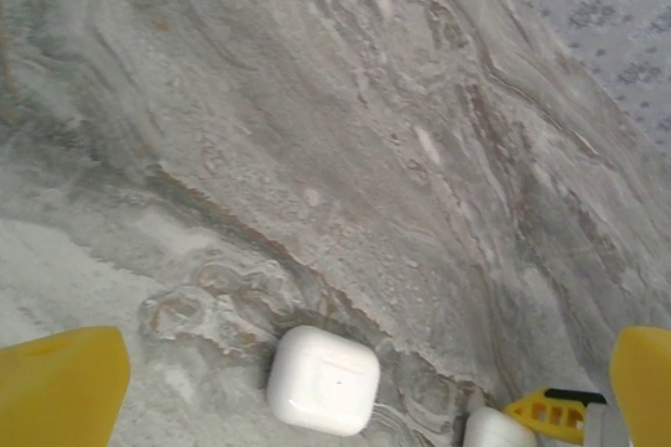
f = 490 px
Say whether the arm needs to shift left or right to align with the white charging case at pixel (323, 381).
Left
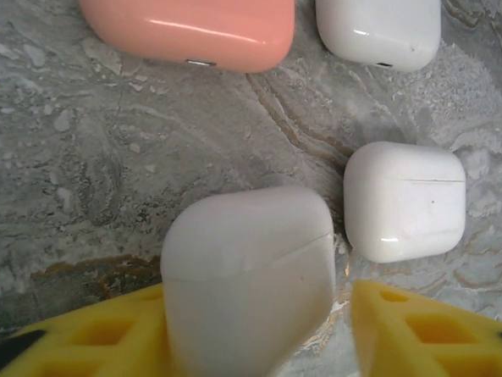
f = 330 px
Say whether the arm needs to shift left or right to align with the white charging case at pixel (377, 16).
Right
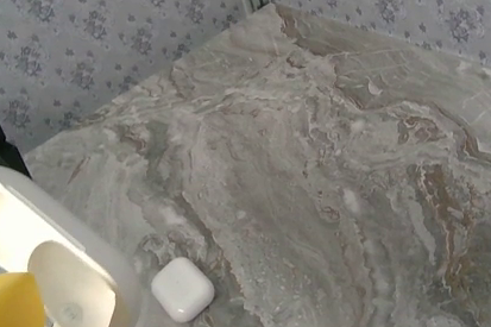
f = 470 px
Say whether the arm needs to shift left or right to align with the charging case at pixel (5, 226).
Left
